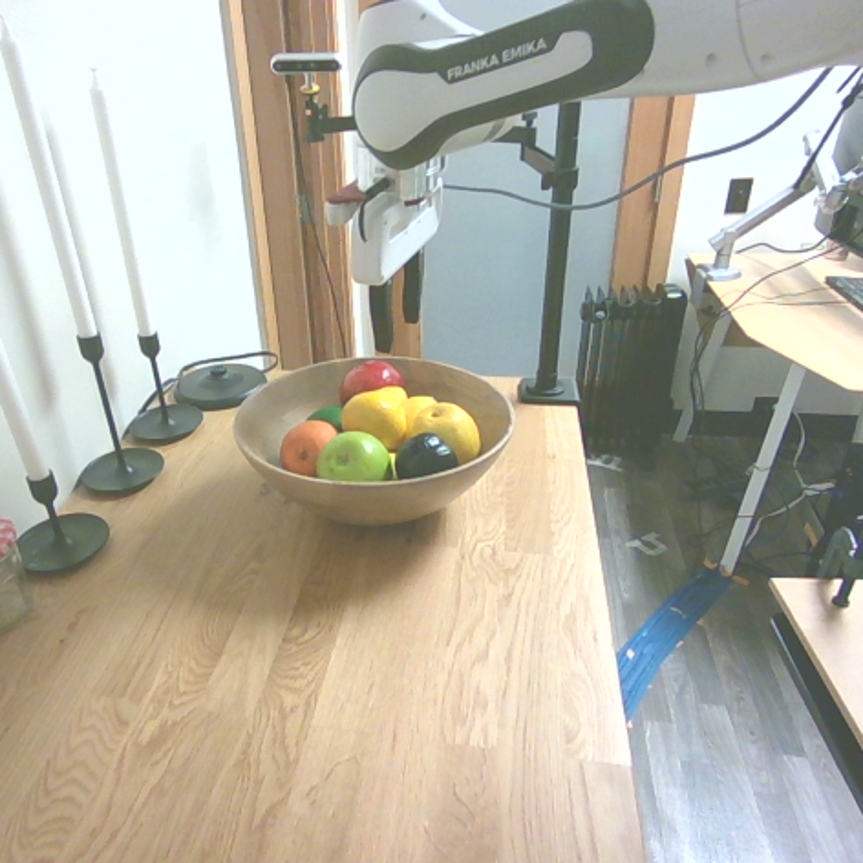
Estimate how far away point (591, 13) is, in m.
0.49
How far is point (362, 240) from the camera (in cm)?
72.8
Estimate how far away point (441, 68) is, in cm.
56.3
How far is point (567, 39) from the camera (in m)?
0.51
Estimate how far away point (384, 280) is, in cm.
77.8
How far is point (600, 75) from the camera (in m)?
0.50
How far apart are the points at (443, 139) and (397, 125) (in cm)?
4.0
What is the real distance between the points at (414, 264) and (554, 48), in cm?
36.8
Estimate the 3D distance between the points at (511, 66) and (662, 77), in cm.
10.6
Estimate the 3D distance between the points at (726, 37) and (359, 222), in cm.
34.5
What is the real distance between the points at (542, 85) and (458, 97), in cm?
6.8
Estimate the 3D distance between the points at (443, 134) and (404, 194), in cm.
17.1
